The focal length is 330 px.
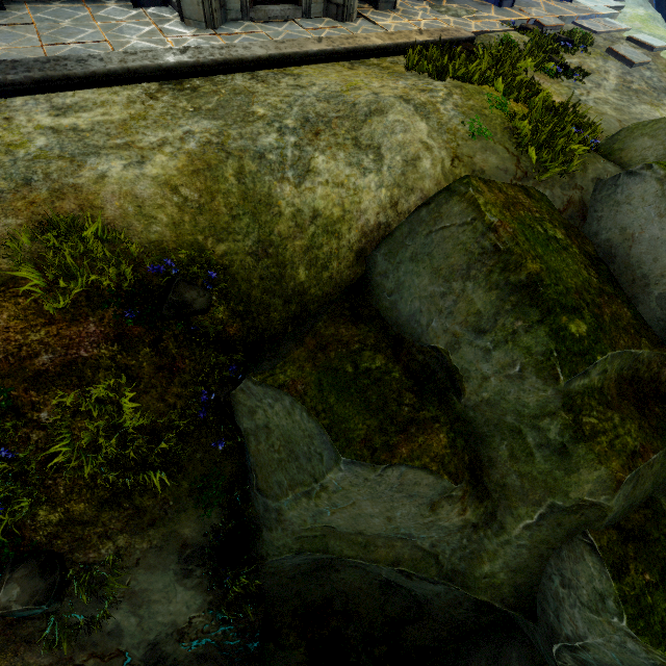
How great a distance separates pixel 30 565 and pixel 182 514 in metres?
1.73

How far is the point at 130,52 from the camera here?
6.10m

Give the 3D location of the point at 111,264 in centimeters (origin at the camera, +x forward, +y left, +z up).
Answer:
(407, 271, 83)

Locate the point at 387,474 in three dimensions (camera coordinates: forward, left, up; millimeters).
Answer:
(3984, -654, -1687)

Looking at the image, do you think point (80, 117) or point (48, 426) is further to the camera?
point (80, 117)

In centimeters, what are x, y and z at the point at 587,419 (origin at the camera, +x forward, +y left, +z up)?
(374, -286, -98)

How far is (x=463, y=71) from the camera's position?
632cm

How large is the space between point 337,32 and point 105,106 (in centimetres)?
602

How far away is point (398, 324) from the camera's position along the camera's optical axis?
504 cm

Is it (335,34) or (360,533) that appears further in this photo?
(335,34)

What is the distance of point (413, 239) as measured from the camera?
4.76m

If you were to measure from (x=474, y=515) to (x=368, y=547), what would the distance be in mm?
1666

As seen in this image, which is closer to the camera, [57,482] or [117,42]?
[57,482]

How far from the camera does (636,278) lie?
4762 millimetres

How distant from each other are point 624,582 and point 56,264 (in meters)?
7.37

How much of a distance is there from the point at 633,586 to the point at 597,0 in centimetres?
2034

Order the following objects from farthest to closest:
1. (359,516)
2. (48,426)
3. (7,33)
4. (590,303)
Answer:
(7,33)
(359,516)
(590,303)
(48,426)

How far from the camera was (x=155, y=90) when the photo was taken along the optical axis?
600 cm

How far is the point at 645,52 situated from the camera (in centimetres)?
1095

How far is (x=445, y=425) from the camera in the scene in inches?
167

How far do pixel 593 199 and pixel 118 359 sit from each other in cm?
779

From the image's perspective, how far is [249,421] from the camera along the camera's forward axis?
4961 millimetres

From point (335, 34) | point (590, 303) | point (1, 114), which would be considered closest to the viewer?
point (590, 303)
